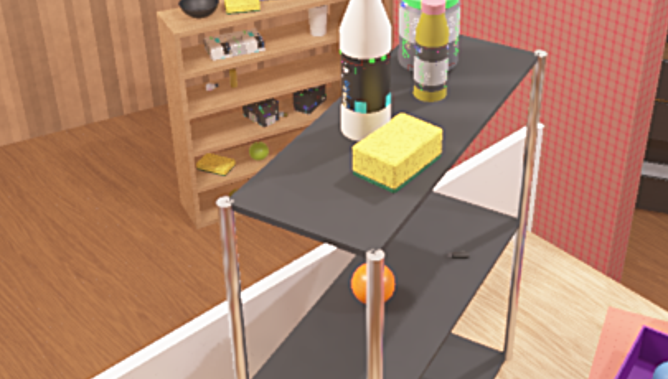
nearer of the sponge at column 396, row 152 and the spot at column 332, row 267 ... sponge at column 396, row 152
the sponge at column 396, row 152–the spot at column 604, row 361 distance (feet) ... 2.6
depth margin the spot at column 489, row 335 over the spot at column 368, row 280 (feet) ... 2.4
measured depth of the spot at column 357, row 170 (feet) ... 3.6
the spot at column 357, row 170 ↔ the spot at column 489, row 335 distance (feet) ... 2.4
